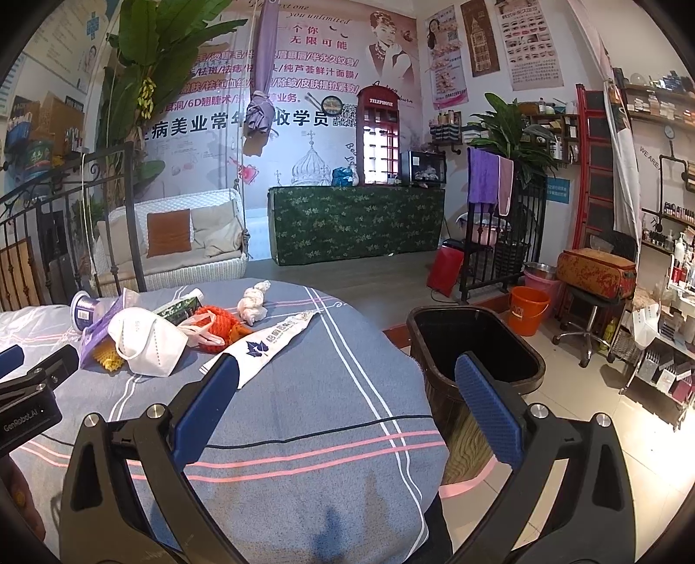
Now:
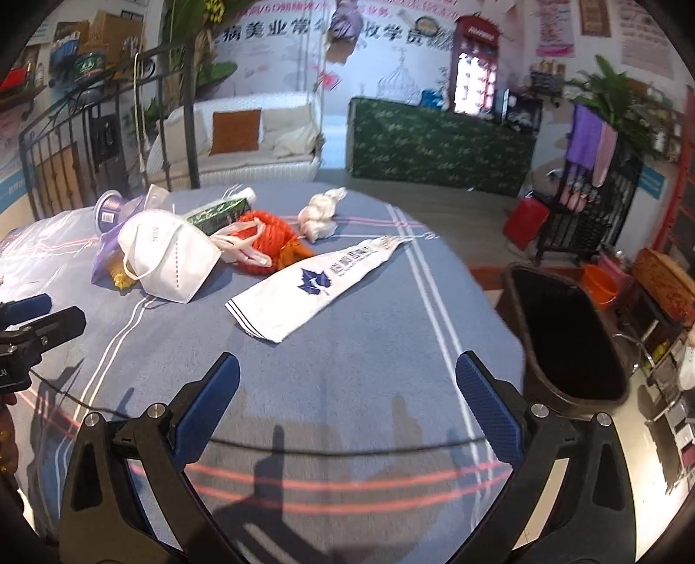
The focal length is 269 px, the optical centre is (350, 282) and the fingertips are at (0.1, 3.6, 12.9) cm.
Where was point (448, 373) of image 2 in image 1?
[357, 387]
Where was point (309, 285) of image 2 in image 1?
[253, 351]
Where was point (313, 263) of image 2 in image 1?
[253, 337]
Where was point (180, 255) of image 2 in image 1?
[158, 341]
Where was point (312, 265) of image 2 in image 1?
[253, 338]
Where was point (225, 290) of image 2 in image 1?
[194, 364]
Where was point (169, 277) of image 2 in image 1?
[152, 358]
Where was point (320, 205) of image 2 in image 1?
[252, 296]
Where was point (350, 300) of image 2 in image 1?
[284, 357]
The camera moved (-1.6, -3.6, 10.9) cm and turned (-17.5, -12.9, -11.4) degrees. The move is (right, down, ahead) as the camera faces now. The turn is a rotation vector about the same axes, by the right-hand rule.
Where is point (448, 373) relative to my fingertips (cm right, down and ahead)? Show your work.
In image 1: (357, 387)
Lens distortion: small
Without the rotation = (357, 387) rotated by (17.5, 12.9, 11.4) degrees = (404, 307)
Shift in y = 307 - 373 = -66 px
Pixels from centre = 307 - 282 = 25 px
Depth = (focal length × move down - pixels from centre × move ahead) / shift = (269 × (-3.6) - 25 × 10.9) / (-66) = (-968.4 - 272.5) / (-66) = -1240.9 / (-66) = 18.8 cm
Right of the camera ≈ 7.5 cm
Down from the camera ≈ 7.0 cm
From the fingertips = (right, down, depth) - fingertips = (7.5, 7.0, 18.8) - (0.1, 3.6, 12.9) = (7.4, 3.4, 5.9) cm
If I closed now, would that point be between the fingertips? no
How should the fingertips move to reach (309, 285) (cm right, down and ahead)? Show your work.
In image 1: (253, 351)
Lens distortion: too large to triangulate
Depth ≈ 24.0 cm
Right of the camera = (x - centre x) × depth / focal length = (309 - 350) × 24.0 / 269 = -3.7 cm
Down from the camera = (y - centre y) × depth / focal length = (285 - 282) × 24.0 / 269 = 0.3 cm
From the fingertips = (right, down, depth) - fingertips = (-3.7, 0.3, 24.0) - (0.1, 3.6, 12.9) = (-3.8, -3.3, 11.1) cm
If I closed now, would that point be between the fingertips? no
